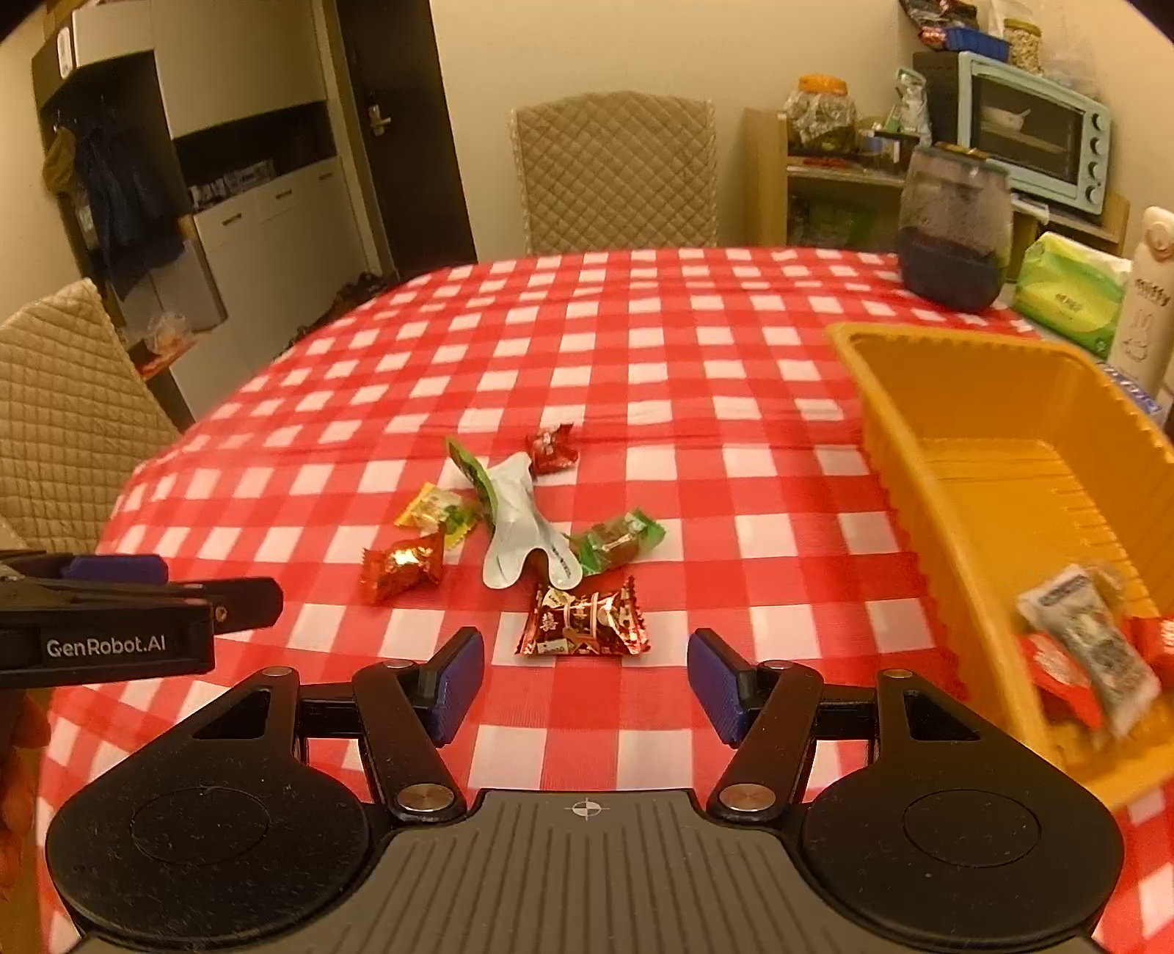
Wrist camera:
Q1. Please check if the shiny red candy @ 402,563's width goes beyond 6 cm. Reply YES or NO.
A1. NO.

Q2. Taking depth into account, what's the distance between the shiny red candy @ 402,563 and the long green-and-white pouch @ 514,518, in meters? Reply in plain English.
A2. The 3D distance between the shiny red candy @ 402,563 and the long green-and-white pouch @ 514,518 comes to 0.058 m.

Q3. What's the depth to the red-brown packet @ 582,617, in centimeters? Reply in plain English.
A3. The camera is separated from the red-brown packet @ 582,617 by 21.9 cm.

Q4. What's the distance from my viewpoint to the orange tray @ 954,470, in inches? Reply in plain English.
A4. The orange tray @ 954,470 appears at a camera distance of 10.7 in.

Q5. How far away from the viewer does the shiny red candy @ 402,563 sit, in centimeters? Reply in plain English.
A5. Measured from the camera, the shiny red candy @ 402,563 is 24.9 cm away.

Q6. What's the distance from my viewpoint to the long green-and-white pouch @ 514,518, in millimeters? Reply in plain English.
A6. Seen from the camera, the long green-and-white pouch @ 514,518 lies at a depth of 250 mm.

